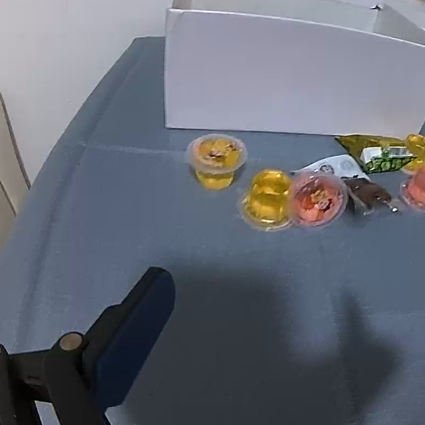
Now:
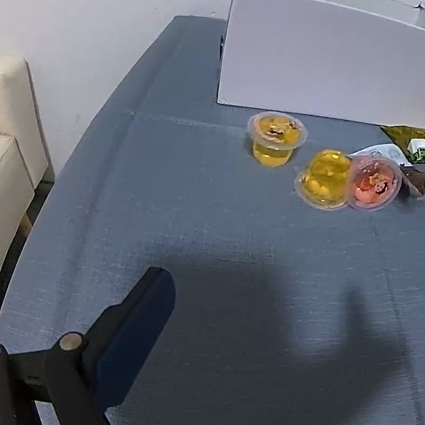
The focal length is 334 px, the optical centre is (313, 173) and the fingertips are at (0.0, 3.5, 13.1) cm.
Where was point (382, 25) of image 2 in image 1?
[330, 34]
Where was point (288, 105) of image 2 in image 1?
[240, 122]
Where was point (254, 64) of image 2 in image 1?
[196, 86]
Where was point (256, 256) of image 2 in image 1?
[208, 279]
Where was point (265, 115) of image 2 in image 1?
[207, 138]
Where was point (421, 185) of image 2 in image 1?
[369, 198]
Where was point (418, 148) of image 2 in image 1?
[371, 157]
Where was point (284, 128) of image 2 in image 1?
[224, 150]
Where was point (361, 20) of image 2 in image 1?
[307, 31]
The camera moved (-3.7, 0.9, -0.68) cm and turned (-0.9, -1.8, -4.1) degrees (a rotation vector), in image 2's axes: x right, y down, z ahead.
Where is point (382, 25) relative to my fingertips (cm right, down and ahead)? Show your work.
In image 1: (330, 34)
Lens distortion: too large to triangulate
Depth: about 27.6 cm
Right of the camera: about 6.2 cm
Down from the camera: about -13.4 cm
From the fingertips = (right, down, depth) - fingertips = (6.2, -13.4, 27.6) - (0.0, 3.5, 13.1) = (6.2, -16.9, 14.5) cm
If I closed now, would that point be between the fingertips? no
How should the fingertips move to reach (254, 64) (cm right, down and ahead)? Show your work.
In image 1: (196, 86)
Lens distortion: too large to triangulate
Depth: about 28.9 cm
Right of the camera: about -5.4 cm
Down from the camera: about -9.9 cm
From the fingertips = (right, down, depth) - fingertips = (-5.4, -9.9, 28.9) - (0.0, 3.5, 13.1) = (-5.4, -13.4, 15.8) cm
If I closed now, would that point be between the fingertips? no
